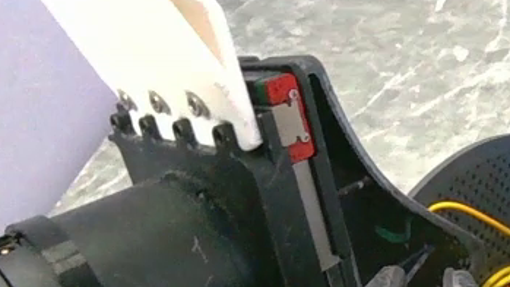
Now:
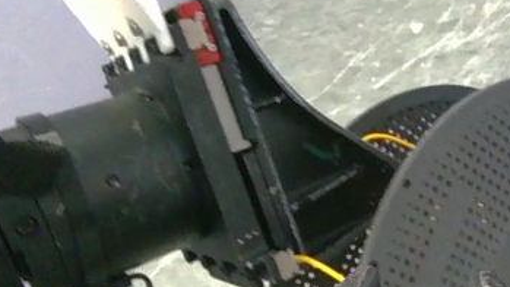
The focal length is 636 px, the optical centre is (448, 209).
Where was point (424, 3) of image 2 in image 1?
[469, 29]
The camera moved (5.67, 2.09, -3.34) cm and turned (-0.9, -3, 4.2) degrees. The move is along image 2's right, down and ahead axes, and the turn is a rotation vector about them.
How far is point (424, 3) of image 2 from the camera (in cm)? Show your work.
Same point in image 1: (469, 29)
Lens distortion: small
With the camera's turn undone = (469, 29) rotated by (0.9, 3, -4.2) degrees = (489, 15)
Disparity in x = 489 - 424 = 65 px
Pixels from centre = 489 - 448 = 41 px
Depth = (focal length · move right - pixels from centre · move ahead) / disparity = (636 · 5.67 - 41 · (-3.34)) / 65 = (3606.12 - (-136.94)) / 65 = 3743.06 / 65 = 57.6 cm
